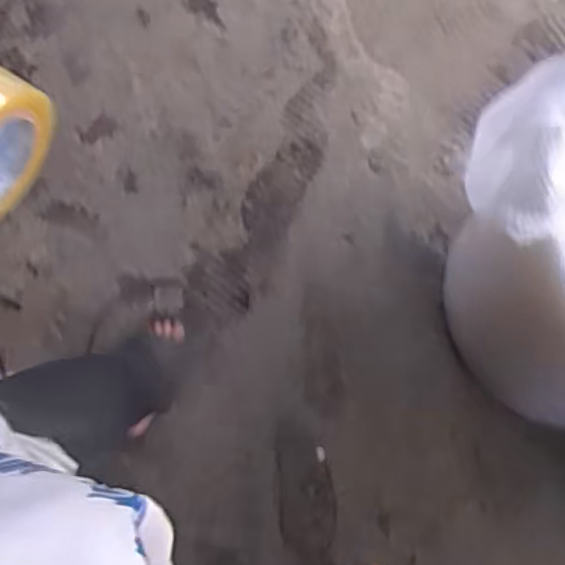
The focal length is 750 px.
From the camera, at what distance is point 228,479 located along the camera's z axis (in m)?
1.409

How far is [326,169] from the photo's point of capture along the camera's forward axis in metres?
1.548

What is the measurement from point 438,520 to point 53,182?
985 mm

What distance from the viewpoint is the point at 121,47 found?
1.624 m

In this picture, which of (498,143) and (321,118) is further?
(321,118)

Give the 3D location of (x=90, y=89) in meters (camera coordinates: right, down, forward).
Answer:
(-0.394, -0.396, 1.525)

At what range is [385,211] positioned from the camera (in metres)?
1.545

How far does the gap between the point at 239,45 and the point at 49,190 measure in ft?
1.719

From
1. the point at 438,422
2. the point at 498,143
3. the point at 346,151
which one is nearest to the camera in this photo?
the point at 498,143

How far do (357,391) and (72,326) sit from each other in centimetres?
56.3

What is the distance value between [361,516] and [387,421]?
0.606 ft

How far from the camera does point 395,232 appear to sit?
1532 millimetres

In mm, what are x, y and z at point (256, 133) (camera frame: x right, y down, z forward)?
(-55, -314, 1572)

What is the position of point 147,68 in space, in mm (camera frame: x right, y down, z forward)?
(-294, -467, 1623)

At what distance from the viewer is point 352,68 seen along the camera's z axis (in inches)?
63.84

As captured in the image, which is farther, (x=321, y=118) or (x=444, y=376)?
(x=321, y=118)

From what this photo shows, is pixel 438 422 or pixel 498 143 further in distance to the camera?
pixel 438 422

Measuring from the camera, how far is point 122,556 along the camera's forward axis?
30.0 centimetres

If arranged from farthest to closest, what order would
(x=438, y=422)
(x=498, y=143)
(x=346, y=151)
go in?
(x=346, y=151), (x=438, y=422), (x=498, y=143)

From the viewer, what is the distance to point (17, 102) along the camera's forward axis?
523mm

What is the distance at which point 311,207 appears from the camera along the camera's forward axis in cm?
152.8

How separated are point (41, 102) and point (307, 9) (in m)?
1.240

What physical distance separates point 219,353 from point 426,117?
27.05 inches
